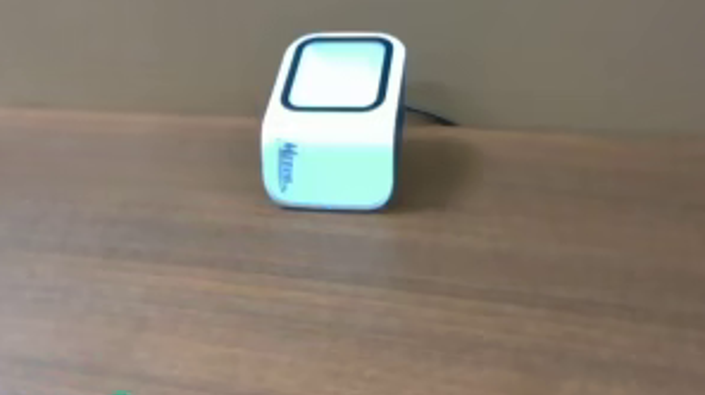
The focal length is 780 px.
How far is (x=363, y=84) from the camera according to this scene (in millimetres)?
533

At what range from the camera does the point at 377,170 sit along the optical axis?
0.508 m

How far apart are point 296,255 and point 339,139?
83 millimetres

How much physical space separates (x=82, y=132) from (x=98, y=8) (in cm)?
11.1

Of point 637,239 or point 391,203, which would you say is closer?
point 637,239

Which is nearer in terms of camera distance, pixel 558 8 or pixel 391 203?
pixel 391 203

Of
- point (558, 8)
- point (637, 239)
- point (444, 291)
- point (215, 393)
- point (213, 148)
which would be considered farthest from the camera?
point (213, 148)

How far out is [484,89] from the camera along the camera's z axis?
2.042ft

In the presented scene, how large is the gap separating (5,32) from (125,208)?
0.281 metres

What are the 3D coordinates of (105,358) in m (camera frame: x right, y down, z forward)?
(-0.129, 0.084, 0.401)

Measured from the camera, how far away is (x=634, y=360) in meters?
0.381

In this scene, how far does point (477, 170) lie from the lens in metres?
0.569

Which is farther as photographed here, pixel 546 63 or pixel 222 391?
pixel 546 63

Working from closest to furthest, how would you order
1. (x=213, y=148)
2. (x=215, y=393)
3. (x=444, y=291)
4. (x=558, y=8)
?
(x=215, y=393) → (x=444, y=291) → (x=558, y=8) → (x=213, y=148)

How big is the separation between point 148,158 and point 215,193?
0.094 metres

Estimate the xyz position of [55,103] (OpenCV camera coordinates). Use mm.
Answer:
(-286, -91, 732)

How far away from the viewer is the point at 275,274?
46.2 cm

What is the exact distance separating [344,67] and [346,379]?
0.247 m

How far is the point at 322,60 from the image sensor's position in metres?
0.556

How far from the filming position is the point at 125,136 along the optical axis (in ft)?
2.165

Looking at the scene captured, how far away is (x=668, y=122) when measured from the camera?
601 mm

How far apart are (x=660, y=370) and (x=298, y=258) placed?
21.1 cm

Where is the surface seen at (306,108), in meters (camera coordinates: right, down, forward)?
(-0.032, -0.061, 0.521)
